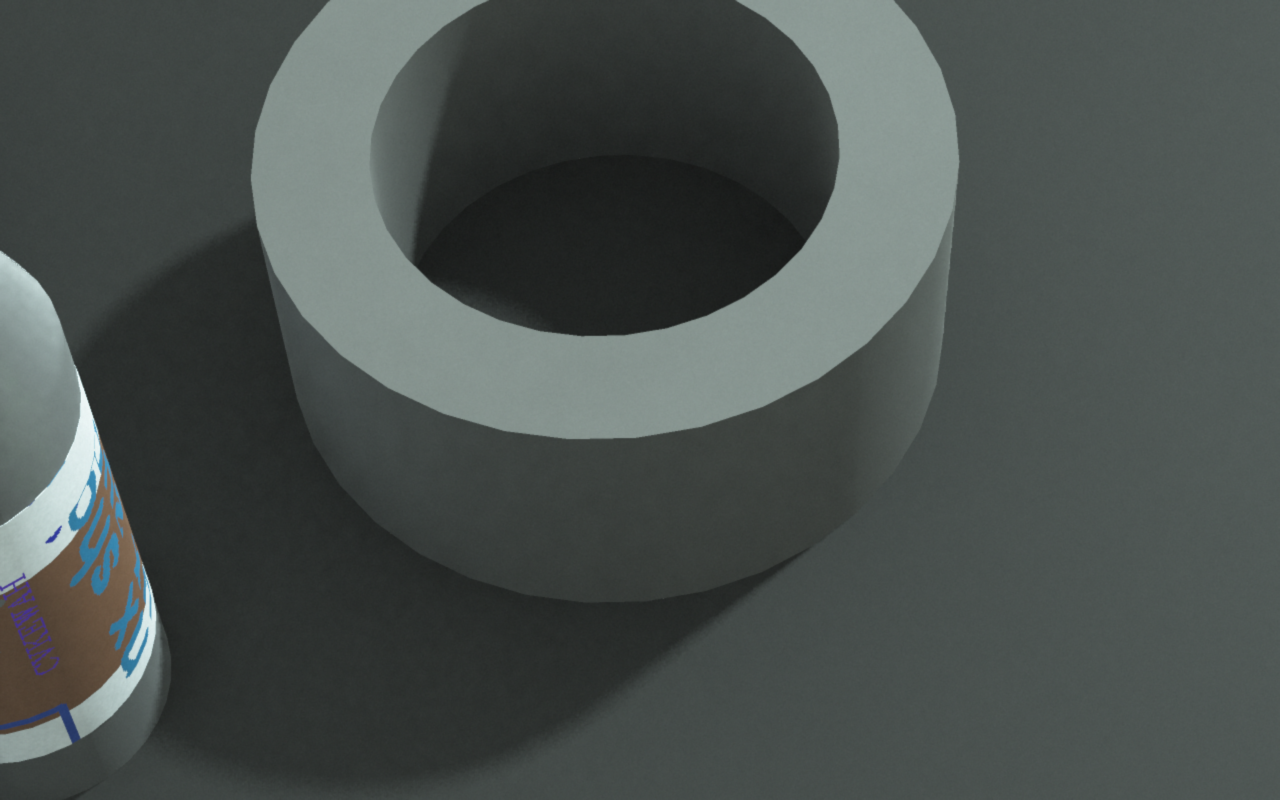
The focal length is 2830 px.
Input: What's the distance to the surface at 408,401 from the camera position? Roughly is fine.
Output: 43 cm
Input: Tell me: the surface at 661,450 or the surface at 988,297, which is nearer the camera?
Output: the surface at 661,450
Input: In the actual world, the surface at 661,450 is how far from the surface at 436,173? Roughly is fine.
Output: 9 cm
